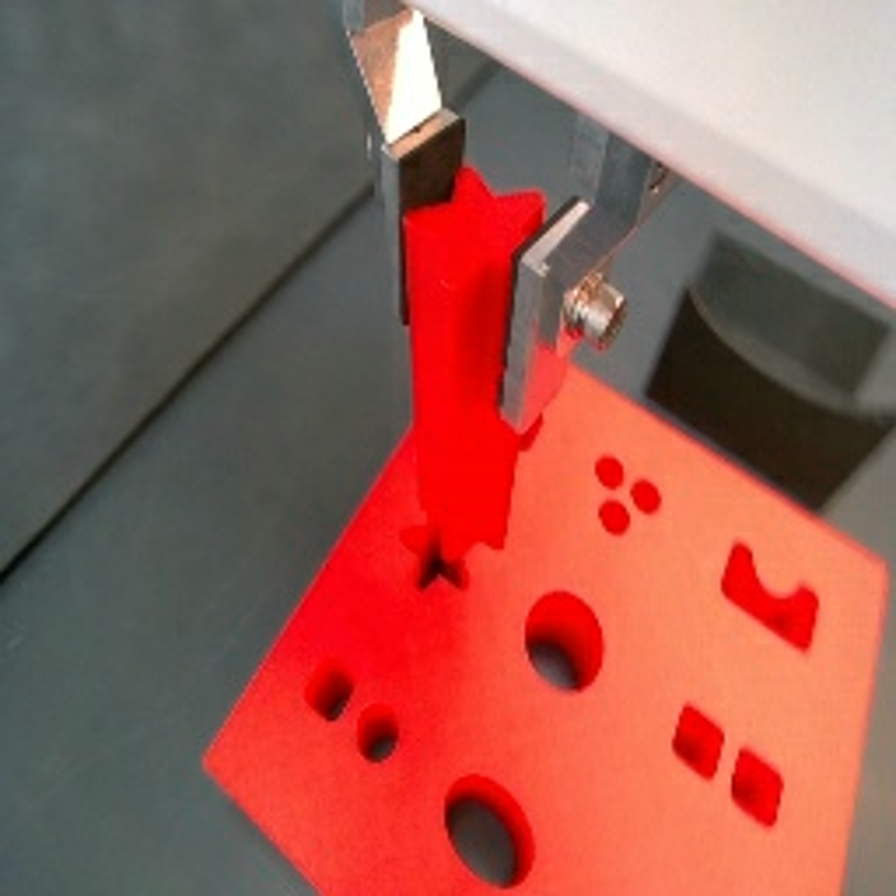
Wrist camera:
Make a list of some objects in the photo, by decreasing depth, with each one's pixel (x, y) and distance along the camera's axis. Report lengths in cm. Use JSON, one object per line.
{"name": "black curved block", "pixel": [757, 358], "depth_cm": 37.4}
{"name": "red board with holes", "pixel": [659, 677], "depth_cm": 24.0}

